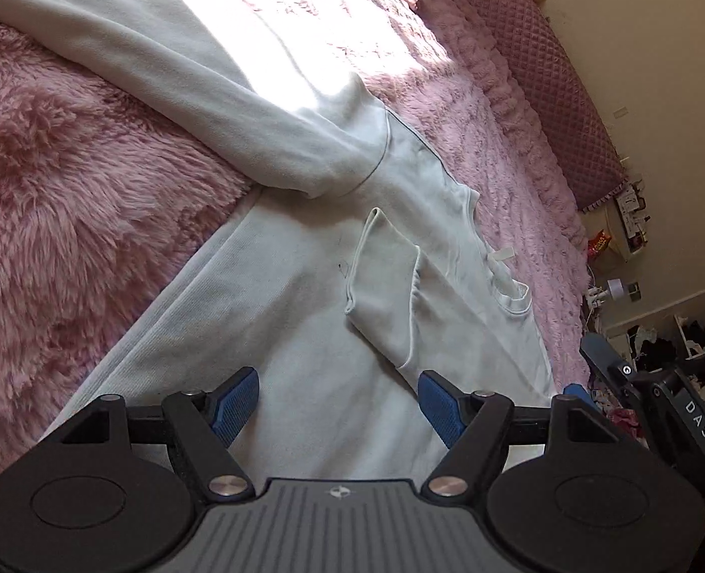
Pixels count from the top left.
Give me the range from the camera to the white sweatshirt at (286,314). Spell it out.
Seventeen centimetres
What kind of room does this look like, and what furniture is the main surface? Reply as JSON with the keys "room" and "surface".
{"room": "bedroom", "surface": "bed"}
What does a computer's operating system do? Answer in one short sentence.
It manages the computer's hardware and lets other programs run.
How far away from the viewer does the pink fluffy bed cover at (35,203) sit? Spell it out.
Ten centimetres
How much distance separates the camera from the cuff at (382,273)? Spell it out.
Twenty-four centimetres
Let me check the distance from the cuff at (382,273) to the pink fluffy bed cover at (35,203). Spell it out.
Nineteen centimetres
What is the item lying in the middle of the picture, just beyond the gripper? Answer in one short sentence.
It is a pale, long-sleeved top.
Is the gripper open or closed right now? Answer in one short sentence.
The gripper is open.
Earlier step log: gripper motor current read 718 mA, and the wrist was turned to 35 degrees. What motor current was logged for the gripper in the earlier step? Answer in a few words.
718 mA
